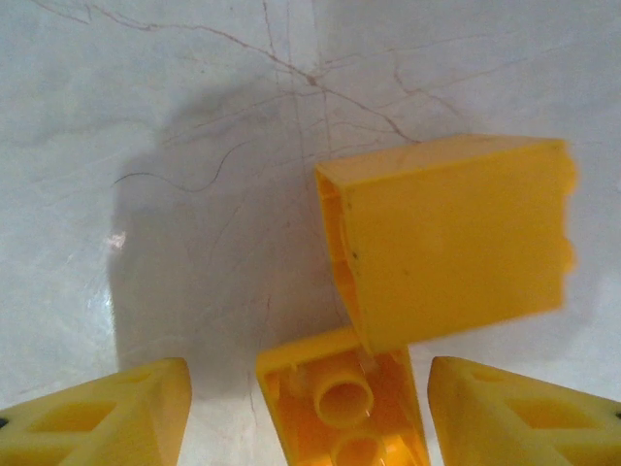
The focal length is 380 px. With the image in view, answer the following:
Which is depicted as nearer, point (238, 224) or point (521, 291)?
point (521, 291)

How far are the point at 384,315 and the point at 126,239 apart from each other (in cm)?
6.1

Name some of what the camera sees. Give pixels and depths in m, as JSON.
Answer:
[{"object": "upturned yellow brick", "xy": [340, 413], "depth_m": 0.085}]

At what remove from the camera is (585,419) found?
2.45 inches

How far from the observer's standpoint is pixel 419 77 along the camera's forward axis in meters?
0.09

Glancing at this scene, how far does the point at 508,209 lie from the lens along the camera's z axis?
0.06 m

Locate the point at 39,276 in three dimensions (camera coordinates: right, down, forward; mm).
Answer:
(-62, 10, 88)

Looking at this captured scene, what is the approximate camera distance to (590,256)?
0.10 meters

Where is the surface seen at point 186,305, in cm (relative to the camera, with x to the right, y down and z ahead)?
(-2.9, 1.8, 9.4)

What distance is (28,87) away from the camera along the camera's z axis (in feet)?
0.25

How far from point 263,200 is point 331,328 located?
0.127 feet

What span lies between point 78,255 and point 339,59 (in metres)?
0.07

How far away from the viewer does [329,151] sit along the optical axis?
8.8 centimetres

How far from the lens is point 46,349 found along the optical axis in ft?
0.30

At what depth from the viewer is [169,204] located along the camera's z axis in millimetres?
87

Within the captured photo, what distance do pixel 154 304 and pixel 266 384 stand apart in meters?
0.04

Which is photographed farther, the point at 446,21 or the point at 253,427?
the point at 253,427

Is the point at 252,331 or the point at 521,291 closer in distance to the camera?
the point at 521,291
